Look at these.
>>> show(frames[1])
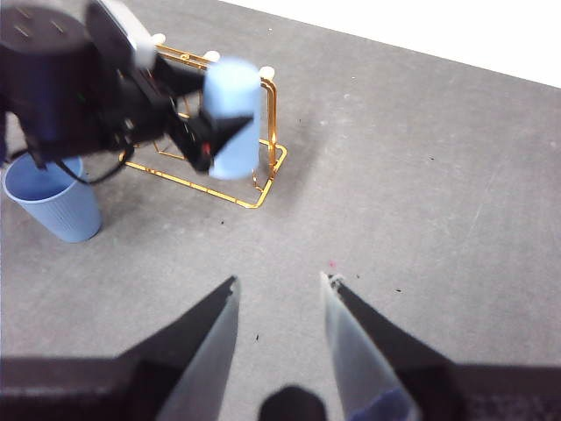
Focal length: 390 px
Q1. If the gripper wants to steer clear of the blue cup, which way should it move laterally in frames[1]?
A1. Right.

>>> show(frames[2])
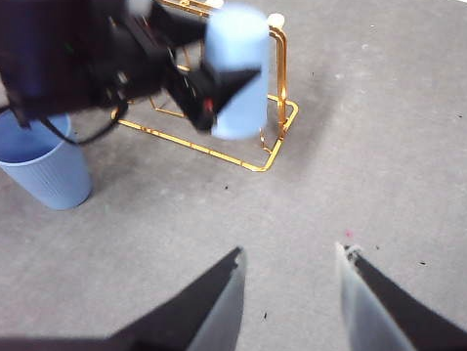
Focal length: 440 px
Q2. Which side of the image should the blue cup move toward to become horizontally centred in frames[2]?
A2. Right.

